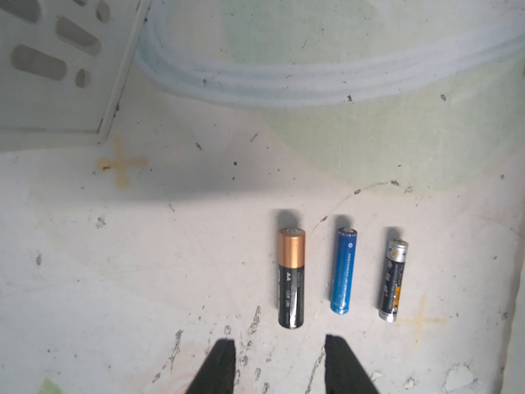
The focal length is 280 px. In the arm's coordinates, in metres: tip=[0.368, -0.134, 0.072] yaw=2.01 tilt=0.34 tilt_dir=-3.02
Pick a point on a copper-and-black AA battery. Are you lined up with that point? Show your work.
Copper-and-black AA battery: pixel (292, 236)
Spot straight below the gripper: (269, 258)
Offset right in the picture ≈ 0.010 m
Offset up in the picture ≈ 0.015 m
Picture right, in the arm's axes = (cos(yaw), sin(yaw)) = (cos(2.01), sin(2.01)) = (-0.425, 0.905)
Picture up, in the arm's axes = (-sin(yaw), cos(yaw)) = (-0.905, -0.425)
Move = offset right × picture right + offset up × picture up = 0.010 × (-0.425, 0.905) + 0.015 × (-0.905, -0.425) = (-0.018, 0.003) m
Target = tip + move = (0.368, -0.134) + (-0.018, 0.003) = (0.350, -0.131) m
Length of the move = √((-0.018)² + 0.003²) = 0.018 m
Lined up (within 0.02 m)? 0.018 < 0.02, so yes
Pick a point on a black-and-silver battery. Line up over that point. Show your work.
Black-and-silver battery: pixel (396, 246)
Spot straight below the gripper: (269, 258)
Offset right in the picture ≈ 0.067 m
Offset up in the picture ≈ 0.006 m
Picture right, in the arm's axes = (cos(yaw), sin(yaw)) = (cos(2.01), sin(2.01)) = (-0.425, 0.905)
Picture up, in the arm's axes = (-sin(yaw), cos(yaw)) = (-0.905, -0.425)
Move = offset right × picture right + offset up × picture up = 0.067 × (-0.425, 0.905) + 0.006 × (-0.905, -0.425) = (-0.034, 0.058) m
Target = tip + move = (0.368, -0.134) + (-0.034, 0.058) = (0.334, -0.076) m
Length of the move = √((-0.034)² + 0.058²) = 0.067 m
Already lined up (within 0.02 m)? 0.067 ≥ 0.02, so no
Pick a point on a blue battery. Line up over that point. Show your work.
Blue battery: pixel (345, 234)
Spot straight below the gripper: (269, 258)
Offset right in the picture ≈ 0.039 m
Offset up in the picture ≈ 0.014 m
Picture right, in the arm's axes = (cos(yaw), sin(yaw)) = (cos(2.01), sin(2.01)) = (-0.425, 0.905)
Picture up, in the arm's axes = (-sin(yaw), cos(yaw)) = (-0.905, -0.425)
Move = offset right × picture right + offset up × picture up = 0.039 × (-0.425, 0.905) + 0.014 × (-0.905, -0.425) = (-0.029, 0.029) m
Target = tip + move = (0.368, -0.134) + (-0.029, 0.029) = (0.339, -0.105) m
Length of the move = √((-0.029)² + 0.029²) = 0.041 m
Already lined up (within 0.02 m)? 0.041 ≥ 0.02, so no
